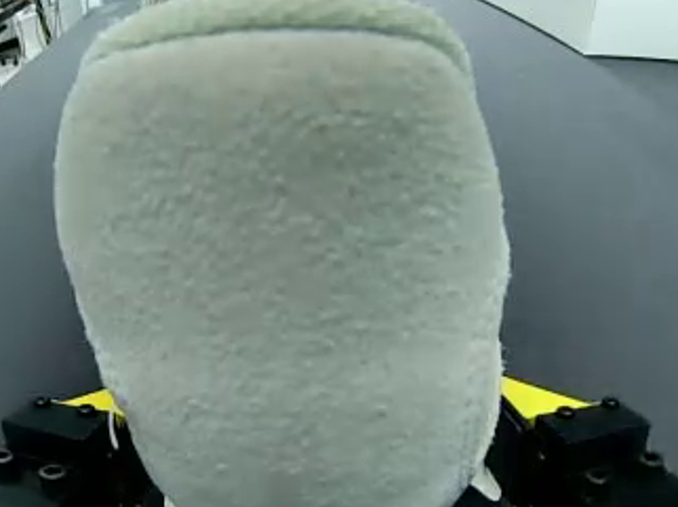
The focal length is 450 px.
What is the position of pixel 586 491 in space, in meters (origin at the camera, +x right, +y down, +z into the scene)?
(0.042, 0.041, 0.059)

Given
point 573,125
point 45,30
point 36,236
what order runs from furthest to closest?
point 45,30 → point 573,125 → point 36,236

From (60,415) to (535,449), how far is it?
95 millimetres

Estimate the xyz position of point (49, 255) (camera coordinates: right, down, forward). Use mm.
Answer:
(-150, 4, 195)

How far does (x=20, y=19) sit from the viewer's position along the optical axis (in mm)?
1501

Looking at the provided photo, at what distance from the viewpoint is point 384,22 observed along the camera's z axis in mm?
49

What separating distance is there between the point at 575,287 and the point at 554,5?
0.40 metres

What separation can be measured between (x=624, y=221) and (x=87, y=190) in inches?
9.38

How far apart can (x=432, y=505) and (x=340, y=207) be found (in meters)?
0.06

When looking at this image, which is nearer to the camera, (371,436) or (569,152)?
(371,436)

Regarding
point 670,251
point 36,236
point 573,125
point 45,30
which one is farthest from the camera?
point 45,30

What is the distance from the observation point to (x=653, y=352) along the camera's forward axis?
14.4cm

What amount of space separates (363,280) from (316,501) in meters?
0.04

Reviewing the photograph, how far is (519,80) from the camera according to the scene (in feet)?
1.07

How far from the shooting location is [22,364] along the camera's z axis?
148 mm

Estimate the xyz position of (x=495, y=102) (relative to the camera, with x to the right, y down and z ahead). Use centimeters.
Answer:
(11.7, -11.0, 29.8)

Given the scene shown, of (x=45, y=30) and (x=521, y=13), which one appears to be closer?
(x=521, y=13)

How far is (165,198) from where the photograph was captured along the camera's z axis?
5.1cm

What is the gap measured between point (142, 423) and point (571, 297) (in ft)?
0.55

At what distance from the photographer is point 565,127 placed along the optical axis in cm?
27.2

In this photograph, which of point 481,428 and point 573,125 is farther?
point 573,125

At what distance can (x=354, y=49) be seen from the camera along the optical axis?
48 mm

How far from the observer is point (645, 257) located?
0.594ft
